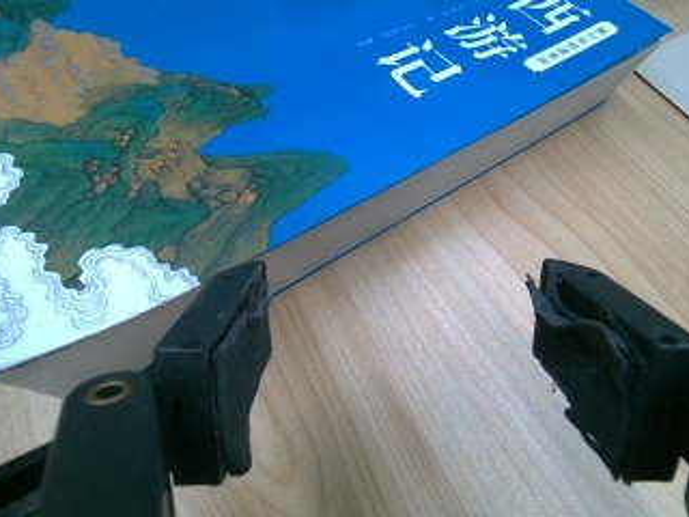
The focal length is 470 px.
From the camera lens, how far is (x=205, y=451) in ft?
0.226

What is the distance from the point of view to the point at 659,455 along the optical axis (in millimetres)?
70

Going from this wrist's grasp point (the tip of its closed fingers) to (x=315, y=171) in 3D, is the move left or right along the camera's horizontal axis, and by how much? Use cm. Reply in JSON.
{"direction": "left", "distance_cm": 2.2}

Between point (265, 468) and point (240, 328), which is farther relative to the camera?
point (265, 468)

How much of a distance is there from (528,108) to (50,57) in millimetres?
153

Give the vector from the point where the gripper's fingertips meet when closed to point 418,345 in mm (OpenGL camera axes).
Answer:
(10, -21, -35)

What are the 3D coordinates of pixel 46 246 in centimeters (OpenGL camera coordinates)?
(-7.2, 0.3, -11.6)

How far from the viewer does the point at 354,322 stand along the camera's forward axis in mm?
149

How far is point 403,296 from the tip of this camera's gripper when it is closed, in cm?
4.4

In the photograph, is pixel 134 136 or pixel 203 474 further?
pixel 134 136

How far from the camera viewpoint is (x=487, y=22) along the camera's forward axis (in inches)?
6.85

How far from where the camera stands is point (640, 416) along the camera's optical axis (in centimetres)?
6.8

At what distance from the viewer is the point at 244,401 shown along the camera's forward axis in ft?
0.261

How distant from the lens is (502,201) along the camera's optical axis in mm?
178

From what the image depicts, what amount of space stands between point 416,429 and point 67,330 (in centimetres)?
9.3

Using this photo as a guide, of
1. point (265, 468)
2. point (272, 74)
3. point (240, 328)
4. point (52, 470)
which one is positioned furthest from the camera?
point (272, 74)

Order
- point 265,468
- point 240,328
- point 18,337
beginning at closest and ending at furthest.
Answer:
point 240,328 < point 18,337 < point 265,468

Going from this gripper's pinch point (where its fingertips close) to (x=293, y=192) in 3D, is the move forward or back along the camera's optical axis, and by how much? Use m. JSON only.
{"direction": "forward", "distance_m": 0.019}

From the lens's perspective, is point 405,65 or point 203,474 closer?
point 203,474

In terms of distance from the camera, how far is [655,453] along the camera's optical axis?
7.0 centimetres

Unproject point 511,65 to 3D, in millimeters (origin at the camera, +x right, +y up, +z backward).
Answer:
(59, 68, -162)

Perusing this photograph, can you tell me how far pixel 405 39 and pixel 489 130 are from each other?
0.160ft

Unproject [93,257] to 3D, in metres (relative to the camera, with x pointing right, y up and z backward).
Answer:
(-0.061, 0.000, -0.116)

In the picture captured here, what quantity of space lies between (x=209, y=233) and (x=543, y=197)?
12.8 cm

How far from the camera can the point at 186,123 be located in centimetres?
14.0

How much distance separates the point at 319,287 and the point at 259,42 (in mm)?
86

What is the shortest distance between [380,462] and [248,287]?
72 millimetres
